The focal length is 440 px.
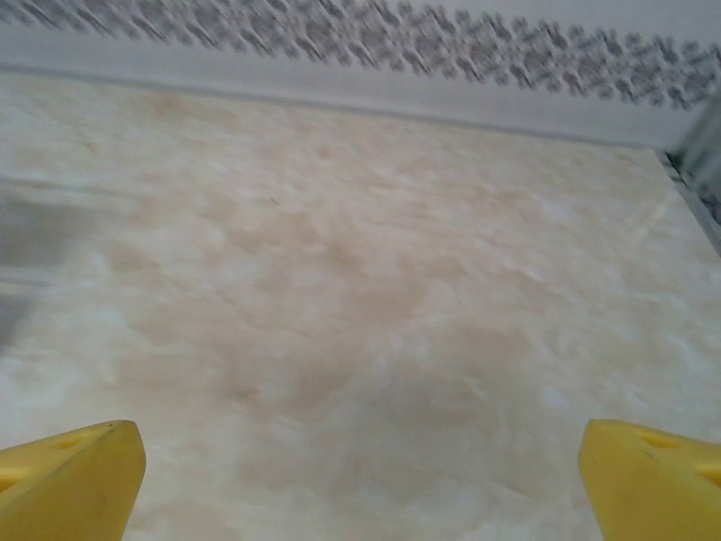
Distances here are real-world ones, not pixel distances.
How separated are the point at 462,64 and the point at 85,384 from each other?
1.514 feet

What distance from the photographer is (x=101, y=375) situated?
26.9 cm

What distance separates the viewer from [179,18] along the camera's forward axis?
0.47m

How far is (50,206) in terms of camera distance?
35.8 centimetres

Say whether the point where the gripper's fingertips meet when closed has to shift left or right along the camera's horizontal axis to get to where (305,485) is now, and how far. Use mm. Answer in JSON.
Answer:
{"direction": "left", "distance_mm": 30}

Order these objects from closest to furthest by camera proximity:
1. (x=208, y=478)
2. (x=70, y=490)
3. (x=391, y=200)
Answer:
(x=70, y=490), (x=208, y=478), (x=391, y=200)

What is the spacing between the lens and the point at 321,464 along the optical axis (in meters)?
0.25

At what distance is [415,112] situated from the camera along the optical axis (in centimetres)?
51.4

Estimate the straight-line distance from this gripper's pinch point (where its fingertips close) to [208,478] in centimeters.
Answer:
18.1

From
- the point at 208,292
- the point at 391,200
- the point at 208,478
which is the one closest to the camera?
the point at 208,478

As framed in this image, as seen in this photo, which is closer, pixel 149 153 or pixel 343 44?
pixel 149 153

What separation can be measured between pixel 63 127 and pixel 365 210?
0.31 metres

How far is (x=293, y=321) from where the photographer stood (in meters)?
0.31

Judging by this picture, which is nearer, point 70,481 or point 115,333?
point 70,481

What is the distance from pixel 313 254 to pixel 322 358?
9.4 cm

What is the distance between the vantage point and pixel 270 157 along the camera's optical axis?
42.8 cm

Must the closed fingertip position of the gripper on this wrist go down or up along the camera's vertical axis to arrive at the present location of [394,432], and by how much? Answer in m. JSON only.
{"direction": "down", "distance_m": 0.058}

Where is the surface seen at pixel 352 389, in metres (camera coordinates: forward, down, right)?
(0.279, 0.072, -0.005)

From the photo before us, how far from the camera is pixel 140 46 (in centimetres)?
49.4

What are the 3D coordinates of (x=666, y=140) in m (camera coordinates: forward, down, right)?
(0.525, -0.162, 0.366)

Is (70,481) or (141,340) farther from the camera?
(141,340)

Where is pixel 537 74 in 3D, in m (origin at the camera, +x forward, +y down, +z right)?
(0.485, -0.221, 0.195)

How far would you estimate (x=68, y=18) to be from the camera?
18.84 inches

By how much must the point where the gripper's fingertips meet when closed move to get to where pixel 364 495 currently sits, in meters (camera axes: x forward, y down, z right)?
(0.145, 0.084, 0.001)

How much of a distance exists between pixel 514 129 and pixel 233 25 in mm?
332

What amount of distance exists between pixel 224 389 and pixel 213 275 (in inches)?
3.67

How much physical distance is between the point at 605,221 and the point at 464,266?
16.2 centimetres
